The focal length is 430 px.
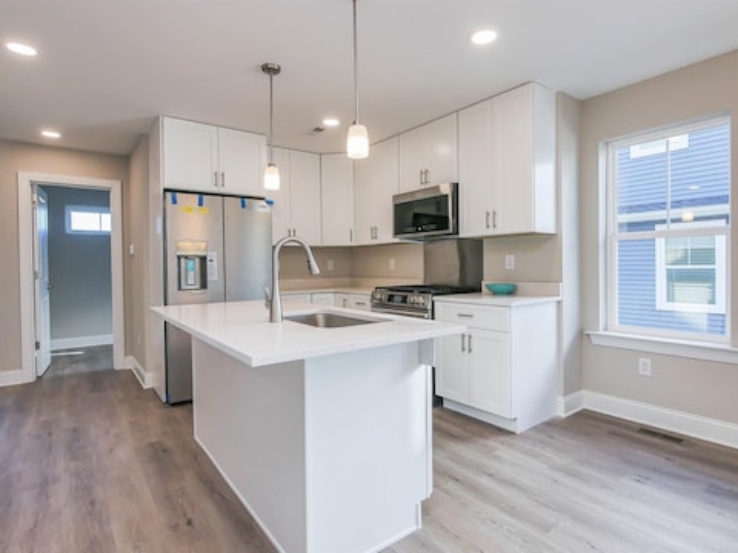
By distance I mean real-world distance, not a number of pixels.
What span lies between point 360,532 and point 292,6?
2415 mm

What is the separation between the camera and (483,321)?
3.09m

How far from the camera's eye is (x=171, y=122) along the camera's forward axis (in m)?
3.67

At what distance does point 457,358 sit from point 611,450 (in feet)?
3.72

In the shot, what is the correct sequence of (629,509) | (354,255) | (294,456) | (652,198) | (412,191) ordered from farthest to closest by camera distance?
(354,255)
(412,191)
(652,198)
(629,509)
(294,456)

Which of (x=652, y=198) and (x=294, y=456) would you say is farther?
(x=652, y=198)

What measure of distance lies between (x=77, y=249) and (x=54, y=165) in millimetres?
2062

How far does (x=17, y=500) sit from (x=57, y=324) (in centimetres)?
475

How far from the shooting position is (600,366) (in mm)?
3357

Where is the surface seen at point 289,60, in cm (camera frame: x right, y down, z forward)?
(-49, -135, 271)

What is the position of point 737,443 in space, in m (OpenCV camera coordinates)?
(2.27, 1.03, 2.65)

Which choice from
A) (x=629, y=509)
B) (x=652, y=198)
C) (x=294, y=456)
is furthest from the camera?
(x=652, y=198)

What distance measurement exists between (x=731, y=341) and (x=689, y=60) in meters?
1.82

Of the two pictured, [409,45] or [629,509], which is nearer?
[629,509]

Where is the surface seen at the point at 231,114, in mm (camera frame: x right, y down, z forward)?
(-1148, -1352, 3636)

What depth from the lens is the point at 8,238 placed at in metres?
4.32

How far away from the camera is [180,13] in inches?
86.8

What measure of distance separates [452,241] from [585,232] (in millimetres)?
1115

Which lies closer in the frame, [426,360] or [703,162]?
[426,360]

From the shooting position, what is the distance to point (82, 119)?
3683 mm

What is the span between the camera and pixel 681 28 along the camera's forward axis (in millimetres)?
2396

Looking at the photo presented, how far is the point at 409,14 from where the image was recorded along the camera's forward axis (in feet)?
7.30

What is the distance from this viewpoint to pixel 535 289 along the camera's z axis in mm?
3404
